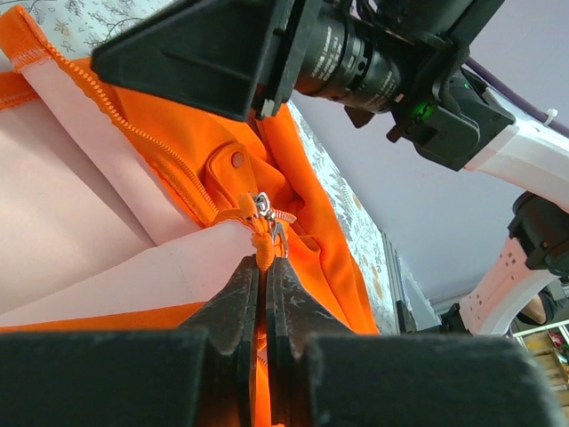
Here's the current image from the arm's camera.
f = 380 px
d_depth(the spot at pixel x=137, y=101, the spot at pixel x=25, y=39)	5.1 cm.
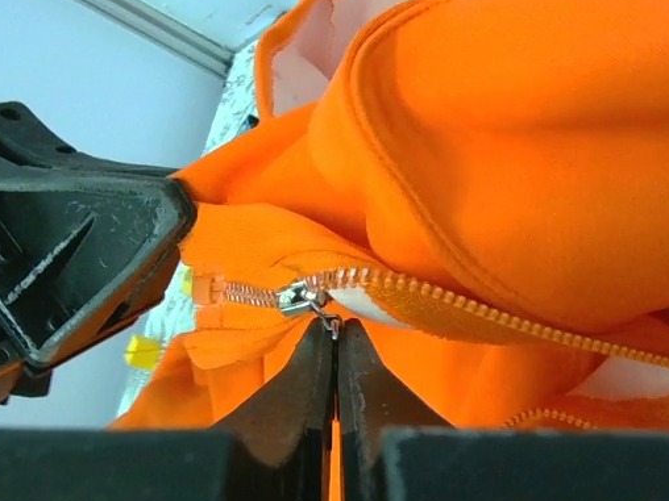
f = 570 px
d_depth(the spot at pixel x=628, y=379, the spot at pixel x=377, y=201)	6.1 cm.
